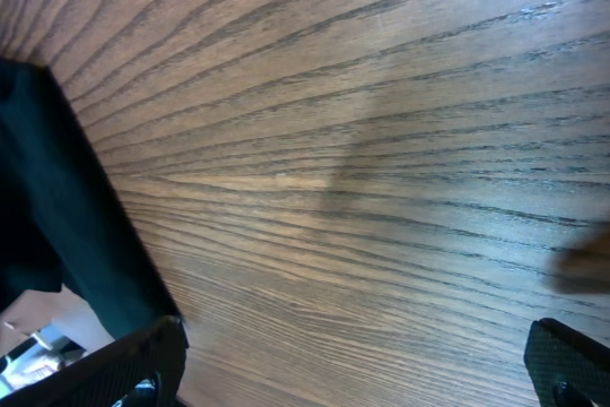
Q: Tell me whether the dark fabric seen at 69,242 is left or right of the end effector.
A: Left
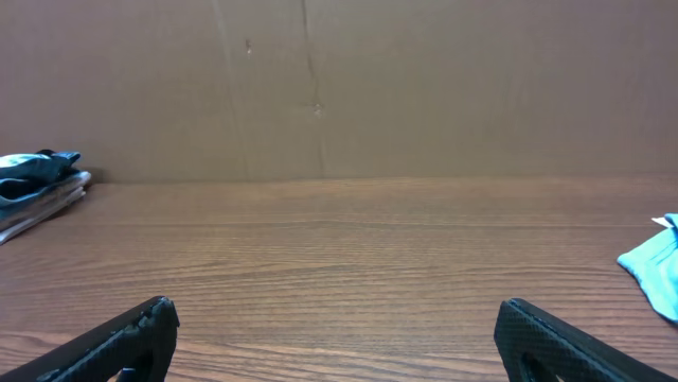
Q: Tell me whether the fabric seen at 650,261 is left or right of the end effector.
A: Right
